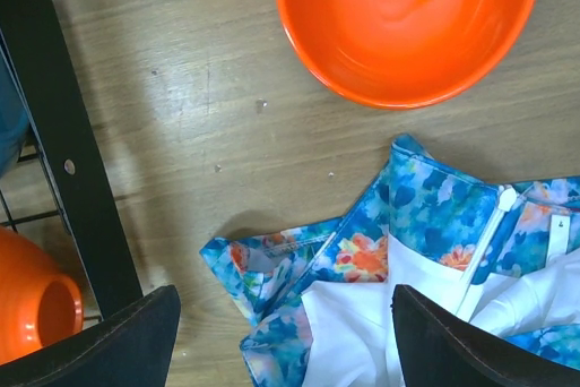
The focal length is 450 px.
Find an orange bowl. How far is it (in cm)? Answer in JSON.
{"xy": [395, 36], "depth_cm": 22.7}
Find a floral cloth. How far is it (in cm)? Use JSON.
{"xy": [432, 206], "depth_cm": 22.7}
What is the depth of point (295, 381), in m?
0.24
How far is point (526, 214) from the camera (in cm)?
25.7
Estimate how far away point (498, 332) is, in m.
0.24
